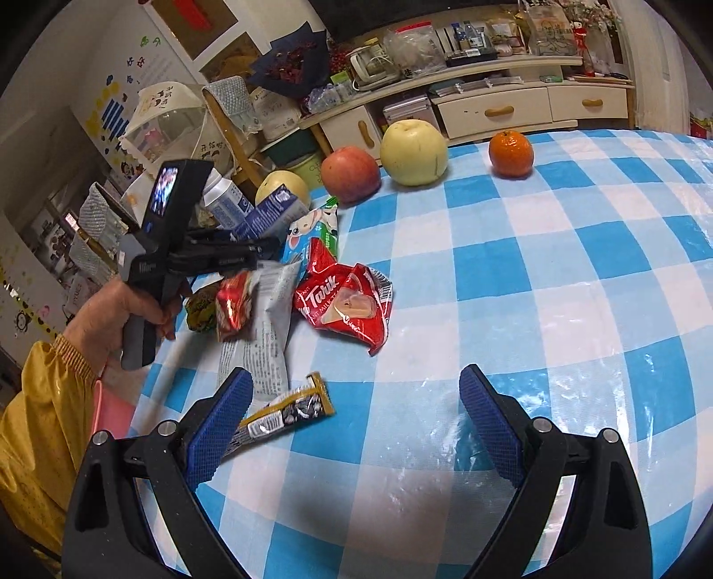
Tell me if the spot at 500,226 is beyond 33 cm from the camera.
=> no
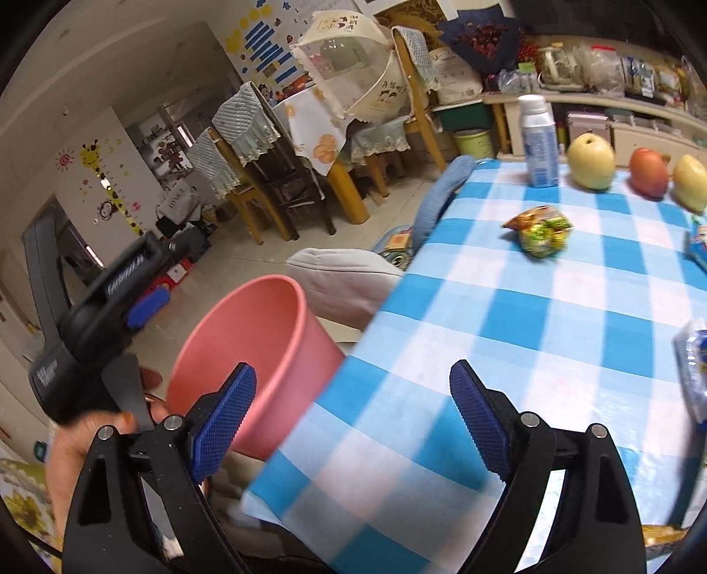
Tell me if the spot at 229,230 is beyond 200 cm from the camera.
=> yes
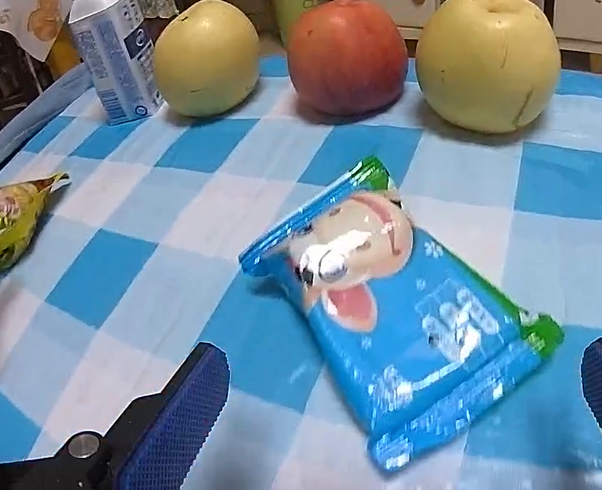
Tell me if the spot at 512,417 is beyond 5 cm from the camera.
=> yes
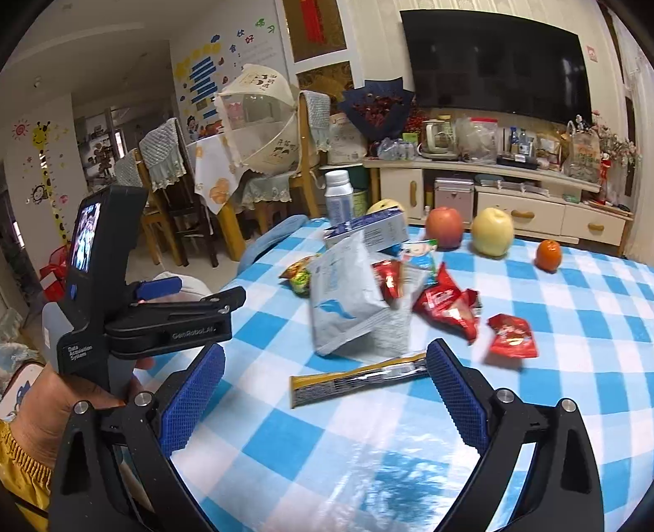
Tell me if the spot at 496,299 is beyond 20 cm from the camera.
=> yes
